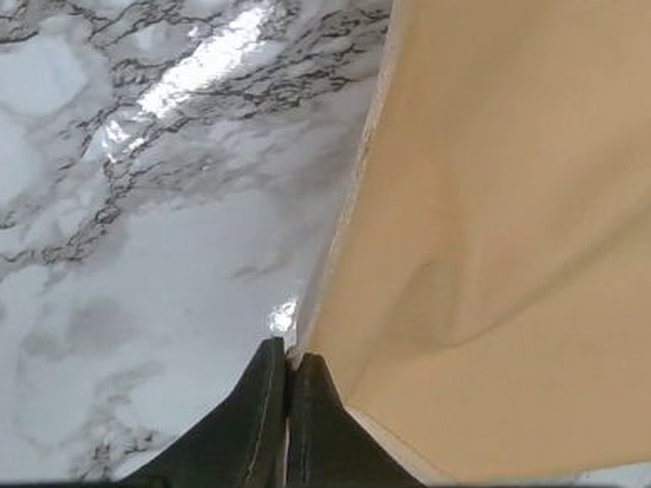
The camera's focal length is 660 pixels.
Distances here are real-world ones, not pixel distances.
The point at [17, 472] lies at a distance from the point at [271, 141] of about 177mm.
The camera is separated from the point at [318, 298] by 230mm.
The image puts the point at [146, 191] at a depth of 229mm.
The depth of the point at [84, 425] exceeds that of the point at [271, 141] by 38mm.
